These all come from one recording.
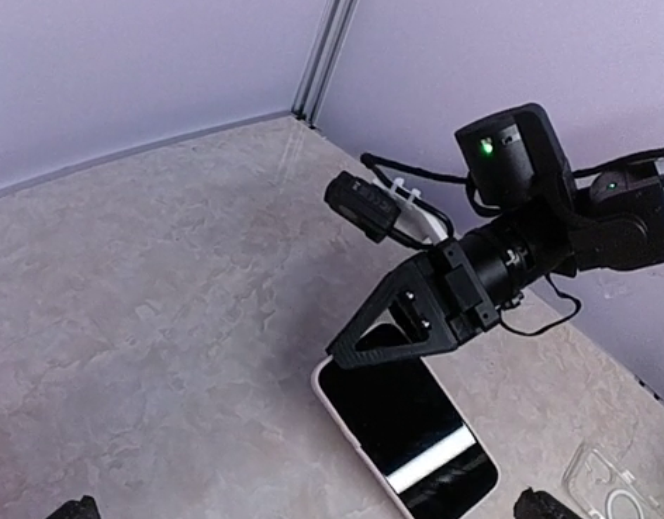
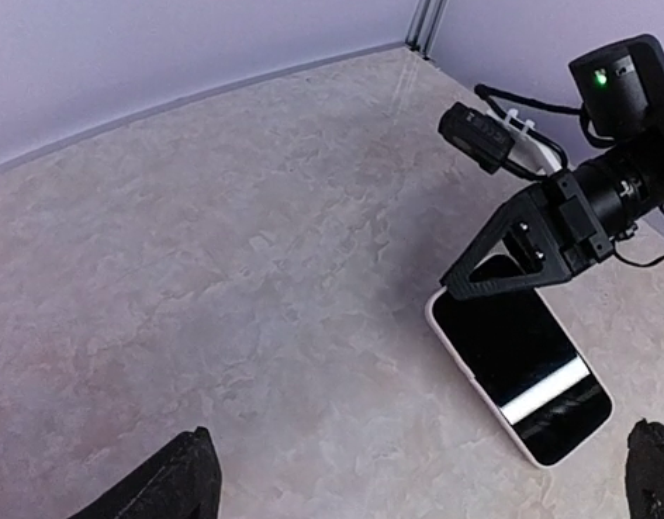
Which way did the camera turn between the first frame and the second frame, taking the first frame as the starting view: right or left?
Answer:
Left
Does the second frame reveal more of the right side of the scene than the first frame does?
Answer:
No
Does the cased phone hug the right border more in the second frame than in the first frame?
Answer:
Yes
